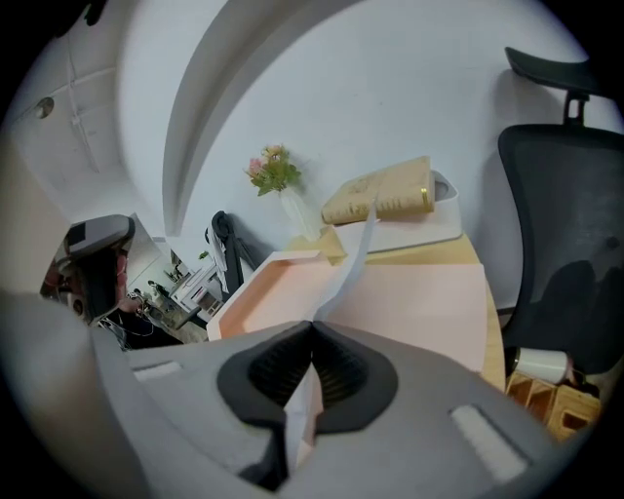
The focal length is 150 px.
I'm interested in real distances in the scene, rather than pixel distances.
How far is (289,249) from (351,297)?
0.43m

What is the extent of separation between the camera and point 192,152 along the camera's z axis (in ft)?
2.04

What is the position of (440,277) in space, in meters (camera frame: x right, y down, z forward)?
(0.202, 0.044, 0.189)

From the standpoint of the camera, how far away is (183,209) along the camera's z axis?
1.14m

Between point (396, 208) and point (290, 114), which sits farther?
point (290, 114)

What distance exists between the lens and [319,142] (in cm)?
39.7

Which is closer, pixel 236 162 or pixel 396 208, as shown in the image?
pixel 396 208

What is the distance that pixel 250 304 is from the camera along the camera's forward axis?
15.80 inches

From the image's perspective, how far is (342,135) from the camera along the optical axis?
358 mm

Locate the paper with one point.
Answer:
(300,396)

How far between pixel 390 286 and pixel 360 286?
5.8 cm

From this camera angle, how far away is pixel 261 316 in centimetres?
35.4

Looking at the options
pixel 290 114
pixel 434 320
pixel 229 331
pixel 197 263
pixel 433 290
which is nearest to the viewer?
pixel 434 320

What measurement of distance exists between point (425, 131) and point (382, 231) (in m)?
0.30

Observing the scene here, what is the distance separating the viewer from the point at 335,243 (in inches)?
18.25

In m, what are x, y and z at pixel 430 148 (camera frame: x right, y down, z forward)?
(0.307, -0.264, 0.278)

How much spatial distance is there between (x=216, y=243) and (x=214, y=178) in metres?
0.38

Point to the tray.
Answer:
(410, 302)

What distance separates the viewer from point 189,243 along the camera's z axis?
1728 mm
